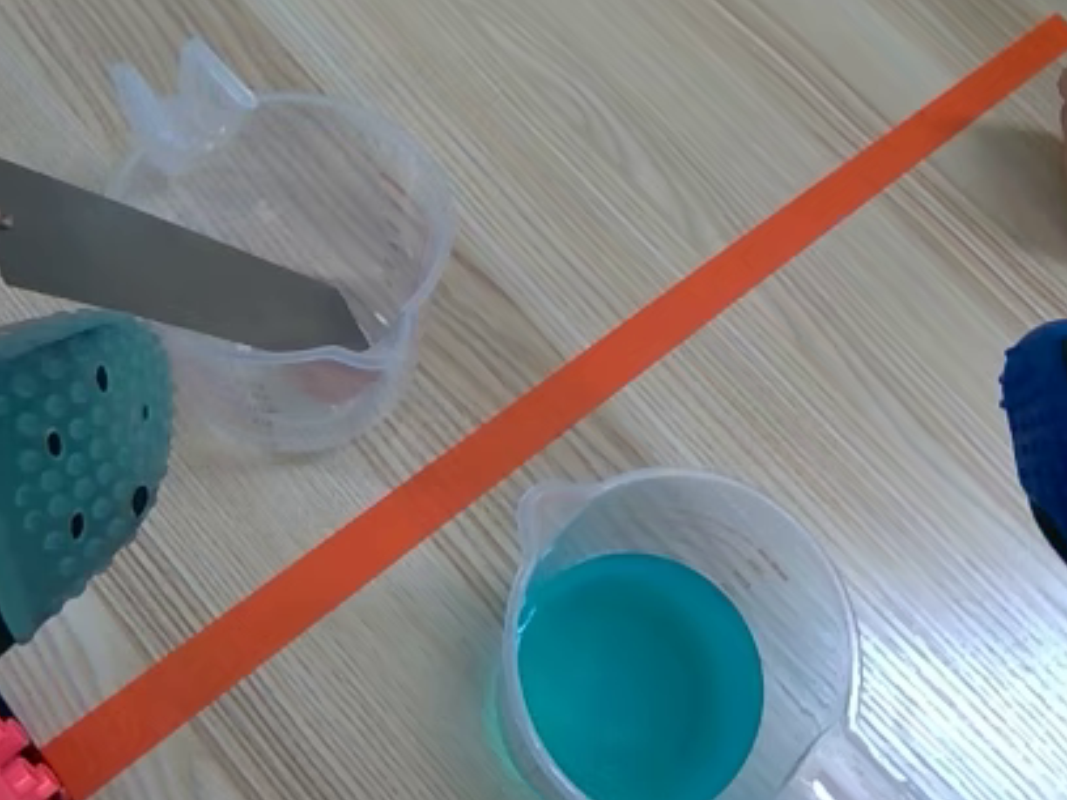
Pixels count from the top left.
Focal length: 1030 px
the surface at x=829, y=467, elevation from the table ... 0.0 centimeters
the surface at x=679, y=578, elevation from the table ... 4.1 centimeters
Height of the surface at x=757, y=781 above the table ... 2.8 centimeters
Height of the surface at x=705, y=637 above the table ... 3.3 centimeters
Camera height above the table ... 34.7 centimeters
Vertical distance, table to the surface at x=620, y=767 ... 2.9 centimeters
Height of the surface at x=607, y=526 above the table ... 6.1 centimeters
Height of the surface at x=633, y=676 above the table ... 3.1 centimeters
